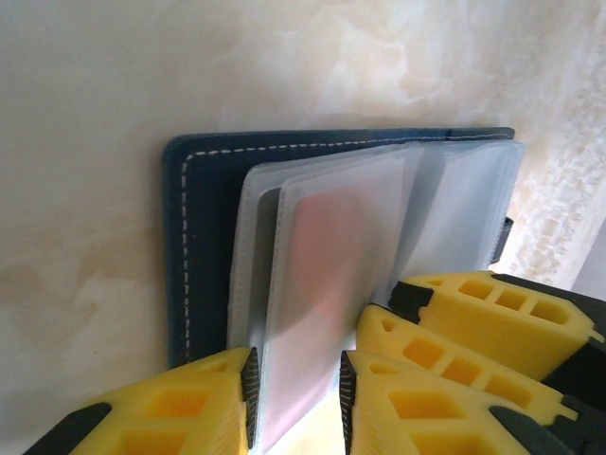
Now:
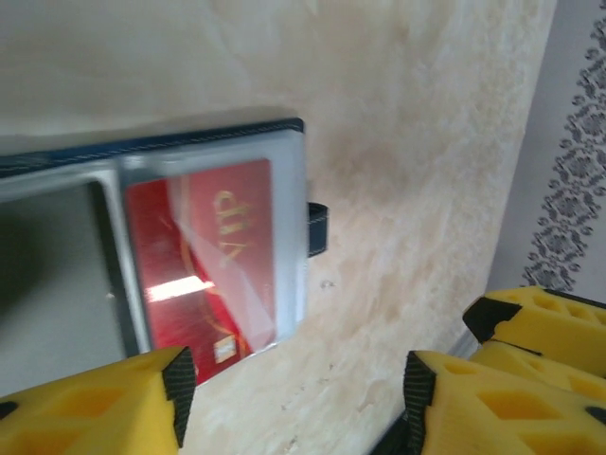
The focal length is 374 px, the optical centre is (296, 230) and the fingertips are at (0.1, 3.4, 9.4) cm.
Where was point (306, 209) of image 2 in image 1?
[503, 221]
